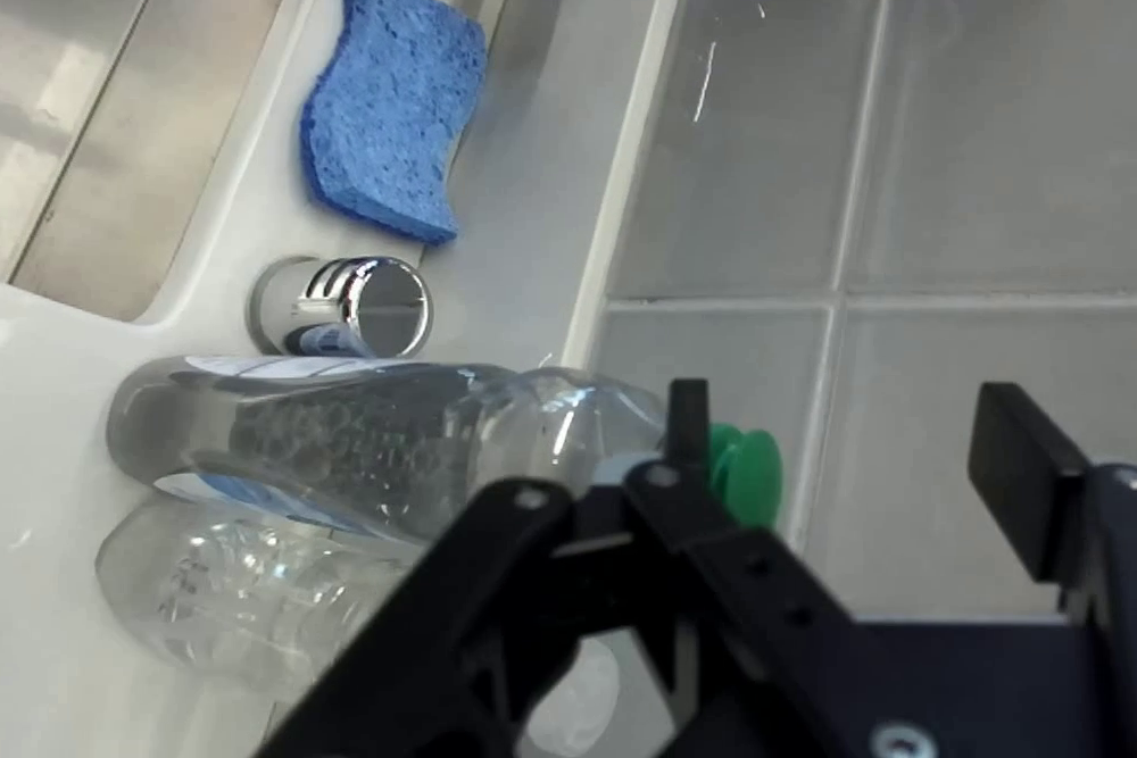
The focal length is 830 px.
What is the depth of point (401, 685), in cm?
8.3
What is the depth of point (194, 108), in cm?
37.5
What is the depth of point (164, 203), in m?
0.35
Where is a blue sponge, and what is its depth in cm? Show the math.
Position in the image: (395, 94)
Endpoints: (317, 84), (472, 110)
Size in the image = √((472 - 317)² + (110 - 84)²) = 157 px
Actual size ≈ 7.0 cm
Depth = focal length · actual size / size in the image = 830 · 7.0 / 157 = 37.0 cm
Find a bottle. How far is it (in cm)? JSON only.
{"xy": [248, 597], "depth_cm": 26.1}
